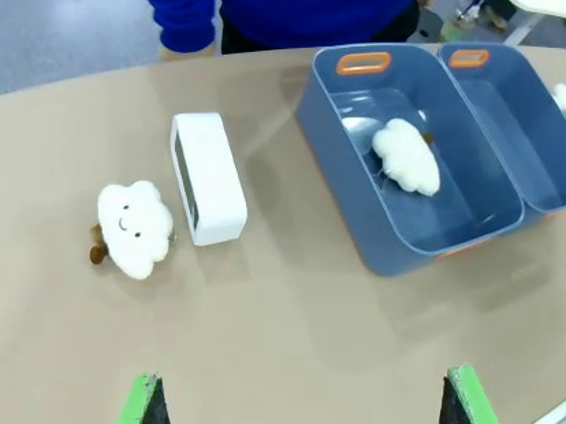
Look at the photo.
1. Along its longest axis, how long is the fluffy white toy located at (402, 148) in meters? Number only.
0.103
